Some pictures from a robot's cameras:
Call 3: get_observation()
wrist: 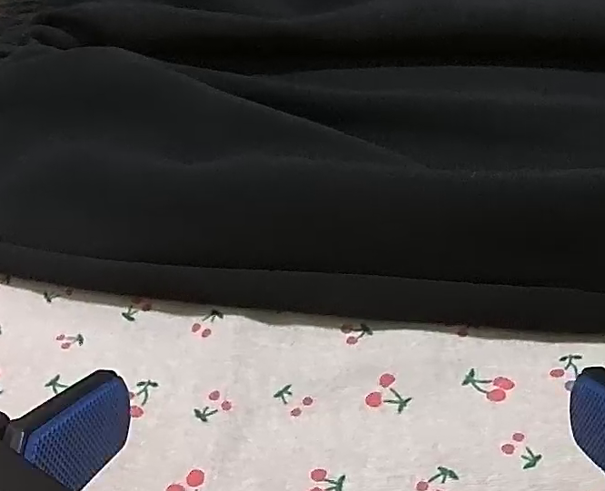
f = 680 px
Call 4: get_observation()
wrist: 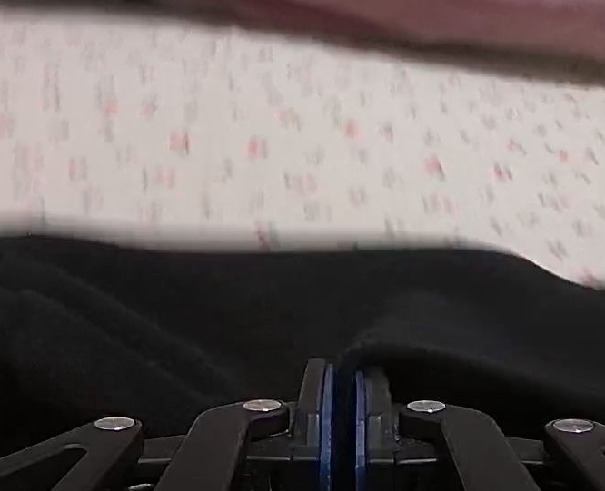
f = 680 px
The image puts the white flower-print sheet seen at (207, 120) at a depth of 388 mm.
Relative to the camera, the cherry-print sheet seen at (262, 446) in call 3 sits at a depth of 218 mm.
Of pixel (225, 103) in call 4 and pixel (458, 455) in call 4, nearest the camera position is pixel (458, 455) in call 4.
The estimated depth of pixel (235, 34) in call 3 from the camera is 364 mm.
